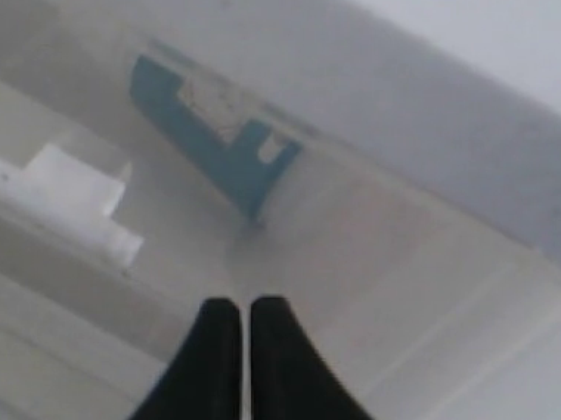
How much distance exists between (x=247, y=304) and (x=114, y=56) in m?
0.056

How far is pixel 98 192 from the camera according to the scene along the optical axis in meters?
0.117

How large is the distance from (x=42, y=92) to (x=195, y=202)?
39 millimetres

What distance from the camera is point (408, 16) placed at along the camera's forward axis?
0.080 metres

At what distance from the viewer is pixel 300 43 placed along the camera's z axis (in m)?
0.082

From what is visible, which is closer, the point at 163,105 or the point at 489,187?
the point at 489,187

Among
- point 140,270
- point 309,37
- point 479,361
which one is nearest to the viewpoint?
point 309,37

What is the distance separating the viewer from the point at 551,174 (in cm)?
8.4

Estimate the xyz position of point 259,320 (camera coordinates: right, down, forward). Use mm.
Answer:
(-3, 16, 107)

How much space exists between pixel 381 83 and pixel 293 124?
0.042 ft

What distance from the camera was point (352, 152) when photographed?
0.090 metres

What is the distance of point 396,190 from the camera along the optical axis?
0.093 m

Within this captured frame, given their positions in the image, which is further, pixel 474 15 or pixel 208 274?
pixel 208 274

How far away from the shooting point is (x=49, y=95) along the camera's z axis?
0.147 m

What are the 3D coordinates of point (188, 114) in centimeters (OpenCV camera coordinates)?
(-1.8, -1.8, 13.8)

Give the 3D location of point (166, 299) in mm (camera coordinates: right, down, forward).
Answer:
(-23, 18, 145)

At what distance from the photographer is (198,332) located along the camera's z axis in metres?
0.104

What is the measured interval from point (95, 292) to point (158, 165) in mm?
28

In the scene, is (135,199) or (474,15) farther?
(135,199)

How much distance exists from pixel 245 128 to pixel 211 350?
4.9 cm

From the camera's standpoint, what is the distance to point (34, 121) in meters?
0.145

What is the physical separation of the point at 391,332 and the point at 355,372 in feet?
0.049

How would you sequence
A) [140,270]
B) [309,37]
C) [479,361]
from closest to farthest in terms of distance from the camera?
1. [309,37]
2. [479,361]
3. [140,270]
